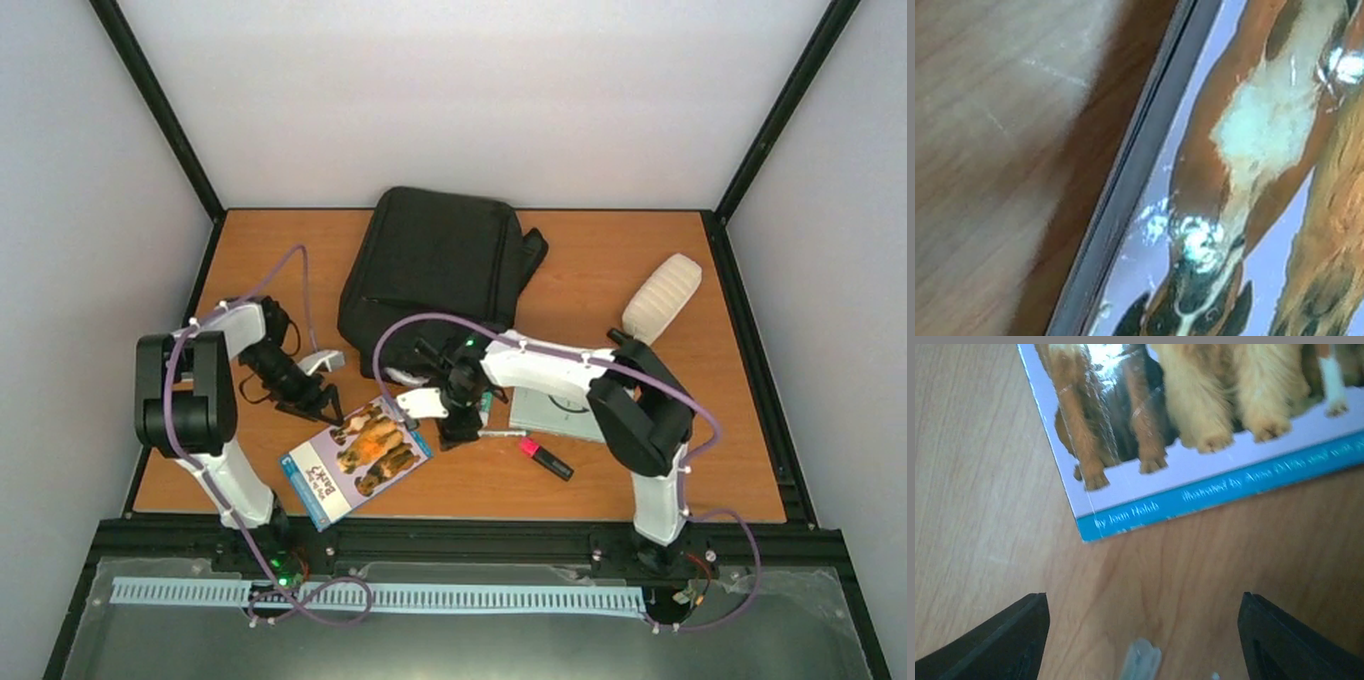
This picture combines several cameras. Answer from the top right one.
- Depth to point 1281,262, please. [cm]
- Close to 13.9 cm.
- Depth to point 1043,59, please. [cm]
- Close to 9.9 cm.
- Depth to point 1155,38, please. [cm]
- Close to 10.9 cm.
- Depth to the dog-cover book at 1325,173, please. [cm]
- Close to 13.5 cm.
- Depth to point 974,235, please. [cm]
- Close to 10.4 cm.
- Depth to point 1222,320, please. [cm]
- Close to 13.4 cm.
